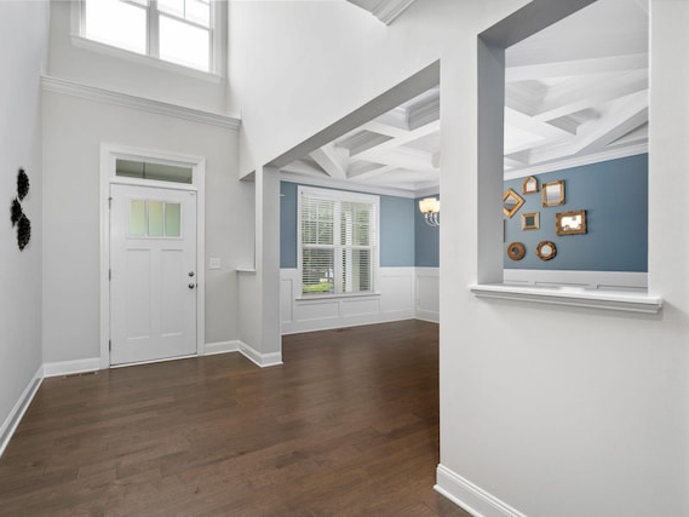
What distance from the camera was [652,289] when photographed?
1.14m

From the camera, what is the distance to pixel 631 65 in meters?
2.55

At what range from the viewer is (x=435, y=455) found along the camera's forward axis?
6.91 feet

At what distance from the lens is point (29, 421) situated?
2.46m

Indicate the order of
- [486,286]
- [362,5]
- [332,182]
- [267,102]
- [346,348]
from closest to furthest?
[486,286], [362,5], [267,102], [346,348], [332,182]

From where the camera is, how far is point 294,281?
5.56 metres

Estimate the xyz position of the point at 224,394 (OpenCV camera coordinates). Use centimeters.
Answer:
(-105, 118, 305)

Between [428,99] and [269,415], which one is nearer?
[269,415]

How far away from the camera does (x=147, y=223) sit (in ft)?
12.9

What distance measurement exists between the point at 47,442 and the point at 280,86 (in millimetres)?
3431

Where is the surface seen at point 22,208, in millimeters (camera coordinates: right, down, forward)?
(-2473, -380, 2628)

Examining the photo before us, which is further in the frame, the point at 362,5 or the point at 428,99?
the point at 428,99

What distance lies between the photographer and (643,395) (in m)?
1.16

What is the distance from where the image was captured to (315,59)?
2.94 metres

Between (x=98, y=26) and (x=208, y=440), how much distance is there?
476 centimetres

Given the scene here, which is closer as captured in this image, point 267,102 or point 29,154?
point 29,154

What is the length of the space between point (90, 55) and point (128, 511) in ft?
15.1

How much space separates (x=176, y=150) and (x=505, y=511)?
4405 mm

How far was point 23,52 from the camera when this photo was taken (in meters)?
2.70

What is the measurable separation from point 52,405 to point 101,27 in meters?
4.16

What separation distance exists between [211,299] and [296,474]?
286 centimetres

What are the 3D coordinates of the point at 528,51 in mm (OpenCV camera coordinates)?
(1175, -1326, 2305)

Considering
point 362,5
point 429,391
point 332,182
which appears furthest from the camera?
point 332,182
